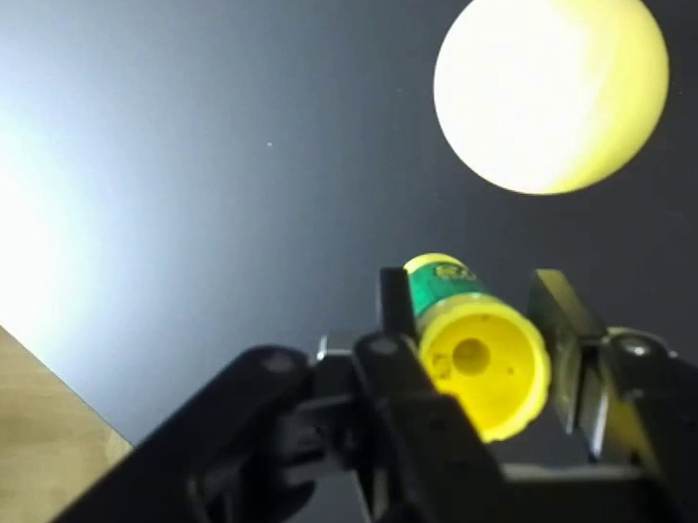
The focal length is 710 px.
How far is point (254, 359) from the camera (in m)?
0.12
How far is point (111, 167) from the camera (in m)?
0.41
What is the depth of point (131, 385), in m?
0.45
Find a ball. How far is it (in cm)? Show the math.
Pixel: (551, 69)
Edge pixels: (434, 80), (667, 80)
Size in pixels = 667 − 434 = 233 px
True size ≈ 7.2 cm
Depth = focal length × true size ÷ size in pixels = 710 × 7.2 ÷ 233 = 21.9 cm
